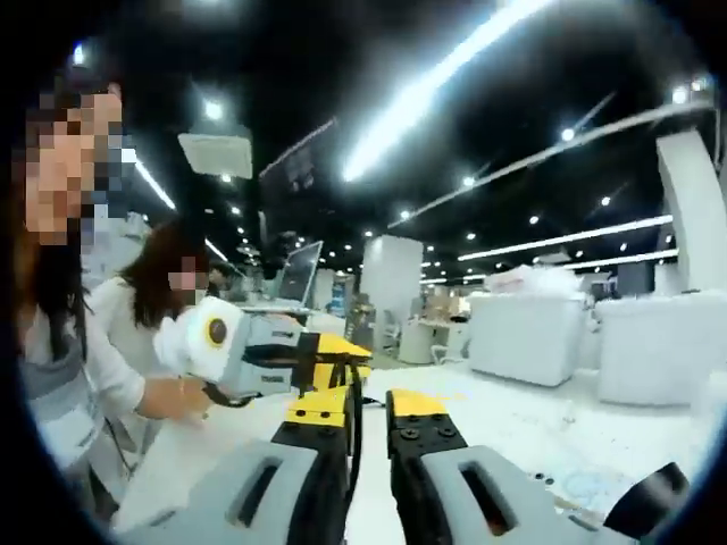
Prompt: How far is the table seen at (512,420) located from point (253,103) (meters)? Roughly is fine.
Response: Around 3.0 m, point to point.

Prompt: How far is point (416,151) located from point (470,211) (meters)? Roughly is fine.
Response: Around 1.9 m, point to point.

Prompt: How far is point (337,108) located from point (182,355) (meters)? Roughly is fine.
Response: Around 2.6 m, point to point.

Prompt: How far is point (252,385) located from point (266,120) (meters)? Roughly is fine.
Response: Around 2.9 m, point to point.

Prompt: Is point (182,355) set back farther from the camera than point (470,211)? Answer yes or no.
Response: No

Prompt: Determine whether point (253,103) is positioned at a distance of less than 3.7 m from the camera. Answer yes or no.
Response: Yes

